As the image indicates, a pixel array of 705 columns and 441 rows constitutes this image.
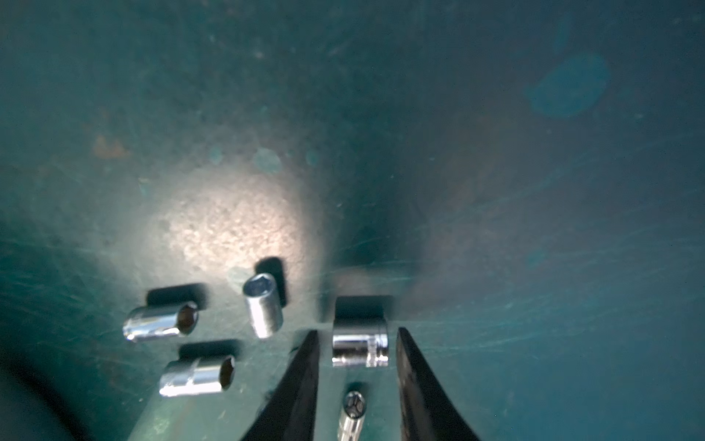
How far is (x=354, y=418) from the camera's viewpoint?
0.114 m

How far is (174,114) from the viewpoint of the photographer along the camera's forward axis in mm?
67

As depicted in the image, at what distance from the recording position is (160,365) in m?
0.112

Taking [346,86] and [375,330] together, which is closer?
[346,86]

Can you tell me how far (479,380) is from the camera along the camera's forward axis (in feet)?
0.400

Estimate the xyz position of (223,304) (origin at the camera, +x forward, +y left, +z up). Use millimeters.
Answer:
(97, 50, -33)

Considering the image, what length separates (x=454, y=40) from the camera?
0.061 metres

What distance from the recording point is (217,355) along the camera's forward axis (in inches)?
4.19

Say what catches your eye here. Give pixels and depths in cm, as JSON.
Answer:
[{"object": "lone socket", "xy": [360, 345], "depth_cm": 9.0}]

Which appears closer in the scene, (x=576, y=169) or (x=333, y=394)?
(x=576, y=169)

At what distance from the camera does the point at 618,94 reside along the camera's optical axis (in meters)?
0.067

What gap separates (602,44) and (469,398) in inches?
5.71

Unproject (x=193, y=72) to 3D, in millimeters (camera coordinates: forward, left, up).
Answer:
(63, 40, 33)

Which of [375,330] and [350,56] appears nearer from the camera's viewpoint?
[350,56]

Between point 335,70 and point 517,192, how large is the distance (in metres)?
0.066

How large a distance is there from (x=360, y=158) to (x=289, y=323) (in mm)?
70

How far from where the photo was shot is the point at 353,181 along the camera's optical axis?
0.250 ft

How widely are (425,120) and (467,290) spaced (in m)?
0.064
